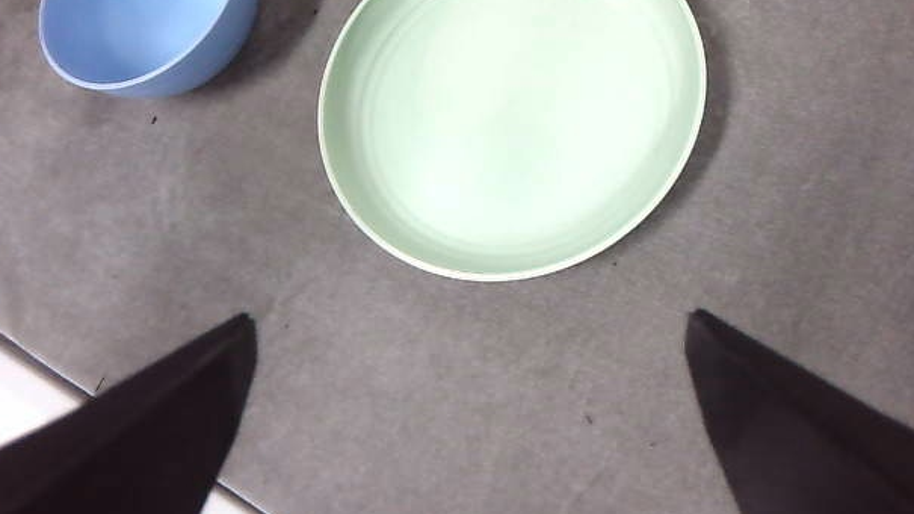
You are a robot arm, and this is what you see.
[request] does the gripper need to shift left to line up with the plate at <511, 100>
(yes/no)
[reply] No
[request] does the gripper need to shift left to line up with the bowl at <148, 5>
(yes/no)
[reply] Yes
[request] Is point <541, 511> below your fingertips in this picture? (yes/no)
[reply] Yes.
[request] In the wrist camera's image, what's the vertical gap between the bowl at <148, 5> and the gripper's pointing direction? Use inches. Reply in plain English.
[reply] I'd say 0.4 inches up.
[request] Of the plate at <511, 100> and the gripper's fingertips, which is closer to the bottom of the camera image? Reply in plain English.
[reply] The gripper's fingertips are nearer the bottom of the camera image than the plate at <511, 100>.
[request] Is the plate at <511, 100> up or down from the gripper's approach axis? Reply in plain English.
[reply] Shift down.
